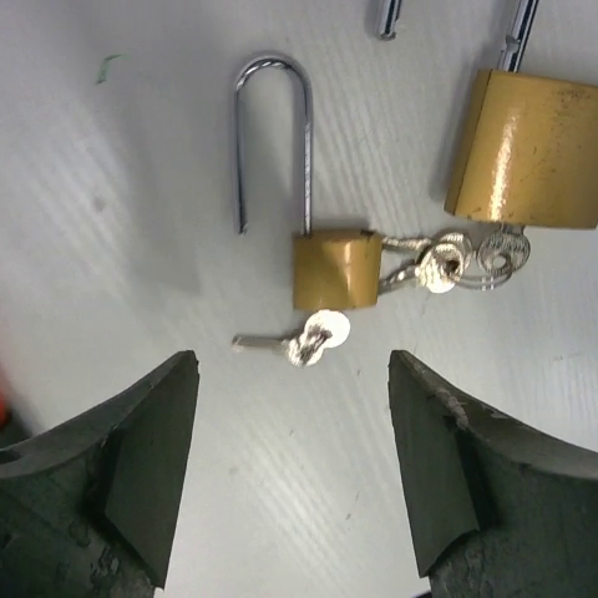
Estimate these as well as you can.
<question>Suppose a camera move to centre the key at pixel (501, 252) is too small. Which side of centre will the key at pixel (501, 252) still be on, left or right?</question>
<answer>Right.</answer>
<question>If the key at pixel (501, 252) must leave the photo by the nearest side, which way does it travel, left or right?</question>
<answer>Right.</answer>
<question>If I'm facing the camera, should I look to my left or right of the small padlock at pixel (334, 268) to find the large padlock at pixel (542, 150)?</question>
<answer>Left.</answer>
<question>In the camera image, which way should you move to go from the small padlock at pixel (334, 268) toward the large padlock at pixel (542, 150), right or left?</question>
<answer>Right.</answer>
